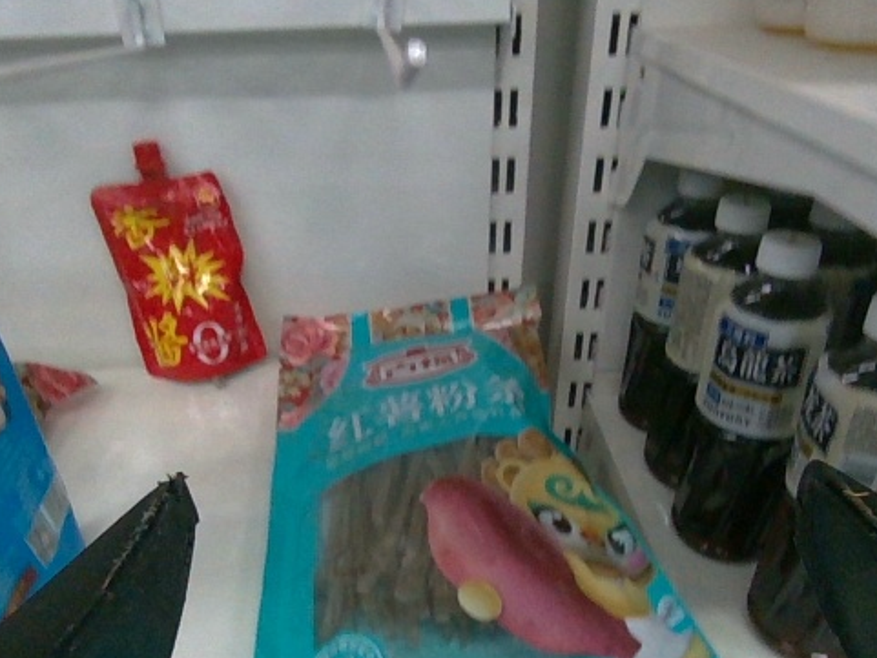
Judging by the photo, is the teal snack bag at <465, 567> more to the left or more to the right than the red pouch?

right

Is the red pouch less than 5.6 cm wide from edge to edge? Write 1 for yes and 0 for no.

0

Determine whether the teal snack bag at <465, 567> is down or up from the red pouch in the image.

down

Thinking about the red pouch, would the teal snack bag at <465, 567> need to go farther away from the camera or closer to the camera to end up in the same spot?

farther

